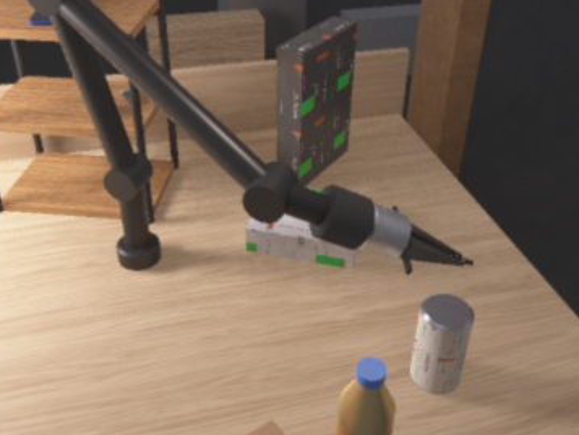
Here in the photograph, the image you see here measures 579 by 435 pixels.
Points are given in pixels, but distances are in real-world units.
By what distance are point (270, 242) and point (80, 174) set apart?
42.1 cm

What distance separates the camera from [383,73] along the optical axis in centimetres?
144.1

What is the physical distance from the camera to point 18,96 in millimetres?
1152

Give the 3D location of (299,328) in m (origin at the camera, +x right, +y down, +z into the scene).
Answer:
(0.014, 0.159, 0.966)

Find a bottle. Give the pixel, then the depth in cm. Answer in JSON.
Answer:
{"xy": [364, 430], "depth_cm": 68.4}

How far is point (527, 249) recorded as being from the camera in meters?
2.268

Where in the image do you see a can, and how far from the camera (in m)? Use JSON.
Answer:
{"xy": [441, 343], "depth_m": 0.817}

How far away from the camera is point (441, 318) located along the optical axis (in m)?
0.815

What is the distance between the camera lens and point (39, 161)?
1288 mm

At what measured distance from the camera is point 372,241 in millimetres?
812

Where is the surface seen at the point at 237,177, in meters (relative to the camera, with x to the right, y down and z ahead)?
(-0.061, -0.047, 0.779)

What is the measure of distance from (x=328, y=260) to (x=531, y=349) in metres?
0.328

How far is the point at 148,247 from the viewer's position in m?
1.053

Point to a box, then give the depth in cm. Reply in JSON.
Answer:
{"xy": [315, 98], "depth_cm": 116.8}

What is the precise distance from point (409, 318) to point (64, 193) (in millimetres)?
652

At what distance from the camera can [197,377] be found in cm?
89.4
